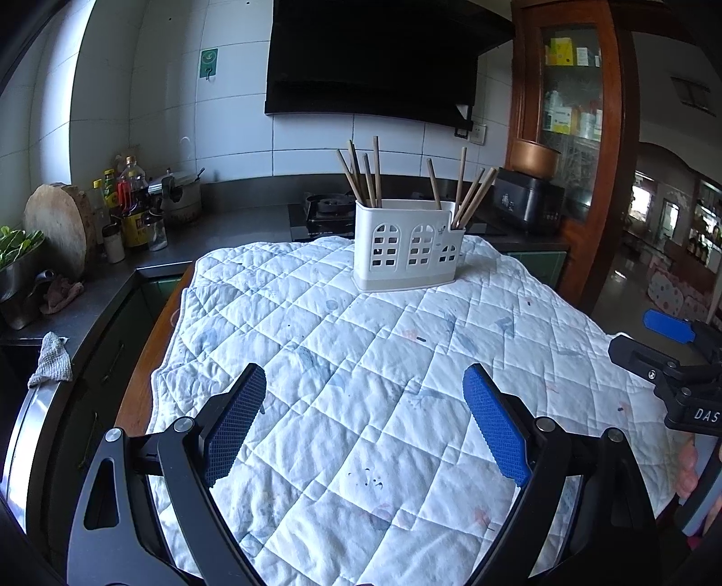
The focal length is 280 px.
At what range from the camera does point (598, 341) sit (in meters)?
0.359

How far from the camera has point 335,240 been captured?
2.132ft

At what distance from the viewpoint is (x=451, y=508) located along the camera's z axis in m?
0.171

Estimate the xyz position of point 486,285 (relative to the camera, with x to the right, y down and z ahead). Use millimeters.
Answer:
(241, -12, 515)

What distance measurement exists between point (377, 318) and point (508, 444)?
1.102 feet

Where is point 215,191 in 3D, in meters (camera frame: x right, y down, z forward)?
(-0.599, -0.404, 0.954)

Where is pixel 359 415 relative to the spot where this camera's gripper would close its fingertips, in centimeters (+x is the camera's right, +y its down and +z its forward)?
(-0.4, 8.8, 12.7)

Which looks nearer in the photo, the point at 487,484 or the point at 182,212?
the point at 487,484

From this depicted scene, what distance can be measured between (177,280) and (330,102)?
2.710 ft

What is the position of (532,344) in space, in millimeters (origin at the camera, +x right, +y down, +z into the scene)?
(253, 80, 359)

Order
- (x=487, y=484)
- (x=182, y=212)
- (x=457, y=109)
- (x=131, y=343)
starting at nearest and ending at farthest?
(x=487, y=484) < (x=131, y=343) < (x=182, y=212) < (x=457, y=109)

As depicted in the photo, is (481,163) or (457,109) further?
(481,163)

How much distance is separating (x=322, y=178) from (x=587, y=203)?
1.192 m

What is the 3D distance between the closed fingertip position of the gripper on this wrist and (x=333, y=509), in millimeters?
146

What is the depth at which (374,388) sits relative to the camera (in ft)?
0.947

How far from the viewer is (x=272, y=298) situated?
1.419 ft

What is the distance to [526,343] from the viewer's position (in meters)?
0.363

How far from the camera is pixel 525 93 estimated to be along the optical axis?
3.244ft

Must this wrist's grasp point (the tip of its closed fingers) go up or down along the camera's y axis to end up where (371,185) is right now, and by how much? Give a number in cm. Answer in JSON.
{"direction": "up", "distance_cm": 18.9}

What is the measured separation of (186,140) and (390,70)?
0.858m

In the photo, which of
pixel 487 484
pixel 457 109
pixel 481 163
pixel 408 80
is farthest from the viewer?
pixel 481 163

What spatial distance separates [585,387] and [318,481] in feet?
1.166

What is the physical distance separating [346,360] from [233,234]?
0.620 m

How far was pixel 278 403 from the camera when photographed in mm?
263

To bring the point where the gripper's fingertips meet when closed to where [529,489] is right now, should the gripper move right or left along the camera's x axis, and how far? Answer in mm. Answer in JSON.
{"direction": "right", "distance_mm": 39}

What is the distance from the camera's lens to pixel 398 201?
1.514 feet

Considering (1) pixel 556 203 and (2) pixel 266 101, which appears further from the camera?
(1) pixel 556 203
